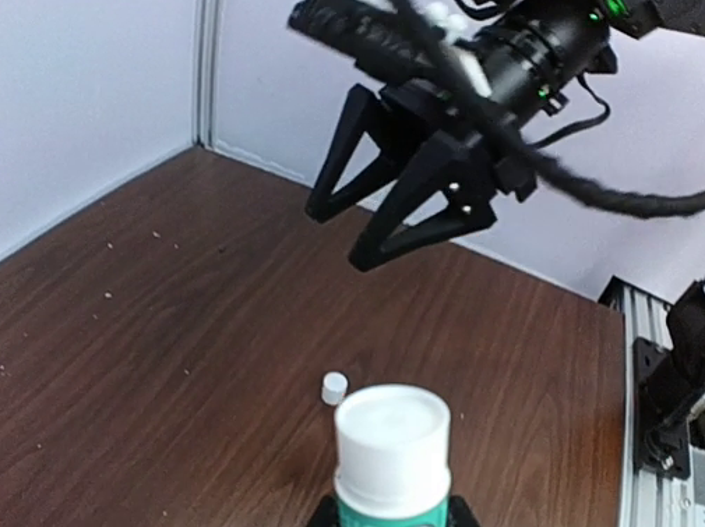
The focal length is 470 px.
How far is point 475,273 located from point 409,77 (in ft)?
1.364

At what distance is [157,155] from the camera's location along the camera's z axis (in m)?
0.704

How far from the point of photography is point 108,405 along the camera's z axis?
0.353 m

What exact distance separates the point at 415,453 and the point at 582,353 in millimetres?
500

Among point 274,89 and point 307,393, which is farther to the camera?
point 274,89

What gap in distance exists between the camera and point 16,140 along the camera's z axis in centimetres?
45.5

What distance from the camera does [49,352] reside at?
0.381m

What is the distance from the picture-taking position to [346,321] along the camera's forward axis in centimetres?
47.7

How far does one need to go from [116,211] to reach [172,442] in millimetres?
351

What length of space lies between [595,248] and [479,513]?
0.431 metres

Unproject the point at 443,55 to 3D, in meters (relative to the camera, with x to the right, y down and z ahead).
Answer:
(0.038, -0.090, 0.187)

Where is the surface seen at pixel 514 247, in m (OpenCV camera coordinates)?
(0.238, -0.024, 0.663)

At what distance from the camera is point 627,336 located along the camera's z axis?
1.711 feet

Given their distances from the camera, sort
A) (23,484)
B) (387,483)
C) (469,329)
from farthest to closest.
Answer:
(469,329) → (23,484) → (387,483)

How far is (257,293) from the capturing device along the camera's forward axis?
490 mm

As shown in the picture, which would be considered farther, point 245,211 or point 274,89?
point 274,89

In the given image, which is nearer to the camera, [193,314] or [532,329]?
[193,314]

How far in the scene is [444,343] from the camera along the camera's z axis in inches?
18.60

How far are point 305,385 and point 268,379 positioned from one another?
33 millimetres

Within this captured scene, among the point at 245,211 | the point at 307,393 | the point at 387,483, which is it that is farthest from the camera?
the point at 245,211

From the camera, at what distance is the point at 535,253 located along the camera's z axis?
65.2 cm

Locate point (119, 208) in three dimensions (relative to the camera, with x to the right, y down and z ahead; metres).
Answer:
(-0.310, -0.073, 0.571)

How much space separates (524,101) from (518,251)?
0.472 meters
